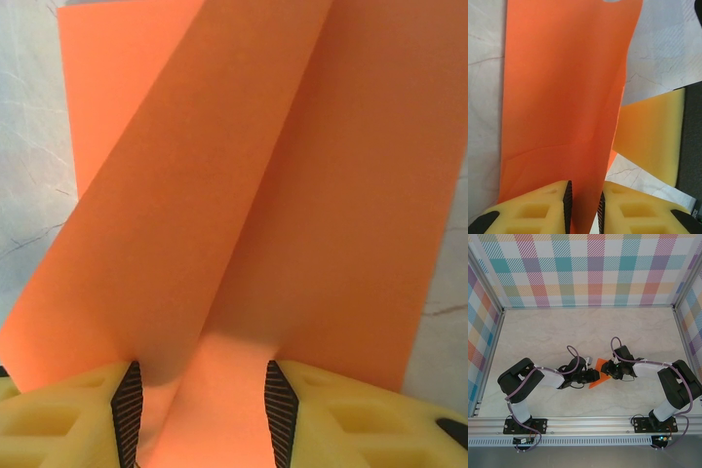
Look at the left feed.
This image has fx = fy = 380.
Q1. Tell me the distance from the viewpoint to the creased paper at (280, 195). In inches, please. Answer in a sentence.
A1. The creased paper at (280, 195) appears at a camera distance of 2.9 inches.

Q2. How far laterally do the gripper fingers have to travel to be aligned with the creased paper at (280, 195)? In inches, please. Answer in a sentence.
A2. The lateral offset of the creased paper at (280, 195) from the gripper fingertips is 0.6 inches to the right.

